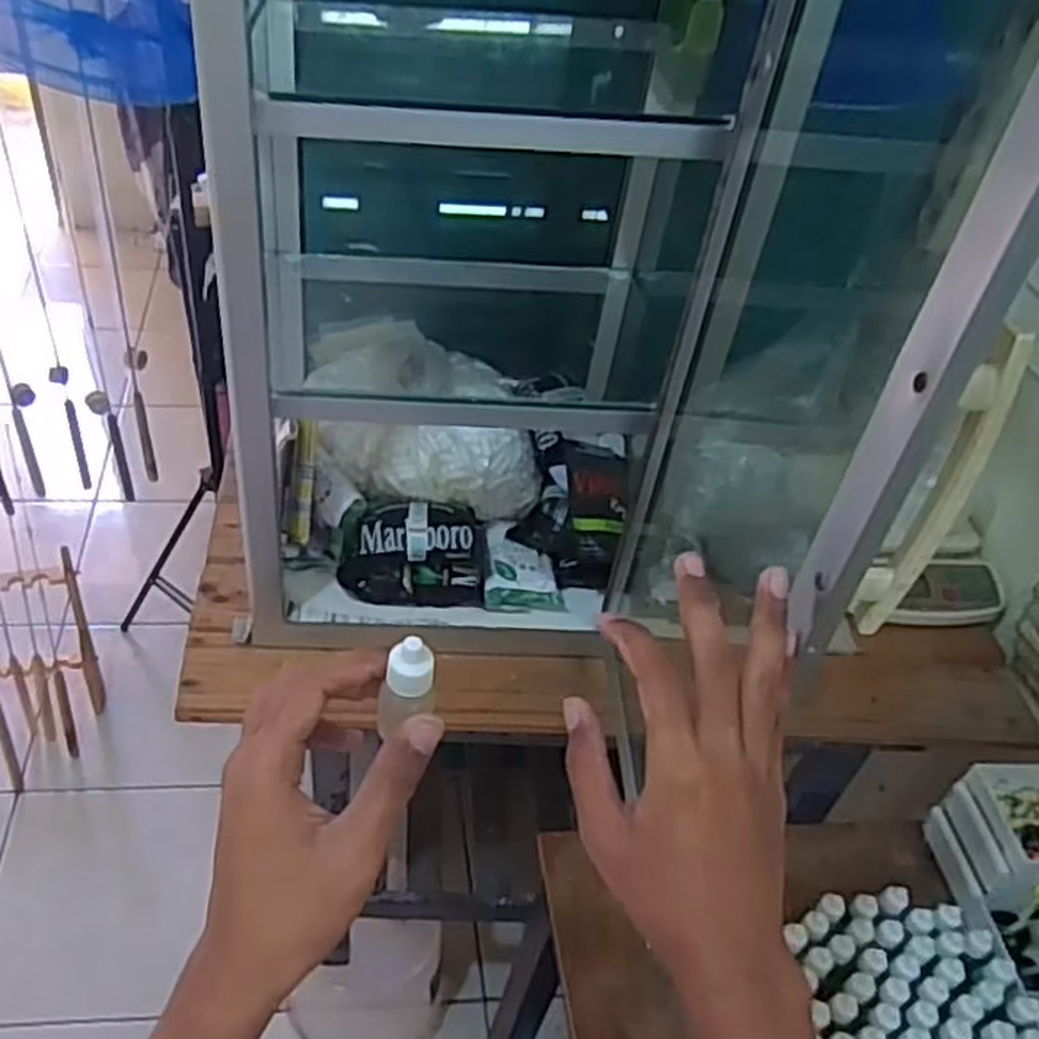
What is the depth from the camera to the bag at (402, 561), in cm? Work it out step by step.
Edge pixels: (336, 554), (486, 554)
True size across the line of sight ~ 13.8 cm
Size in the image = 486 - 336 = 150 px
Focal length ~ 900 px
Distance from the camera = focal length * true size / size in the image = 900 * 13.8 / 150 = 82.8 cm
